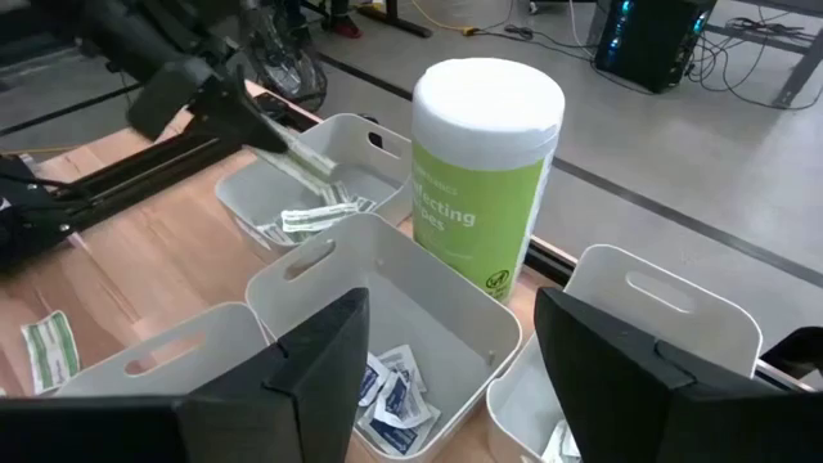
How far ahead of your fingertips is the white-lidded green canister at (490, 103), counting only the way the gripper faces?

0.193m.

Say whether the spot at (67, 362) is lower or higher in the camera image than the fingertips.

The spot at (67, 362) is lower in the camera image.

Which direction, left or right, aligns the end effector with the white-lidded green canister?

My answer: right.

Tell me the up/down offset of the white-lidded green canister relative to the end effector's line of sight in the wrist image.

About 0.038m up.

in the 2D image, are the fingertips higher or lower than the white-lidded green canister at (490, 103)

The fingertips are lower in the 2D image.

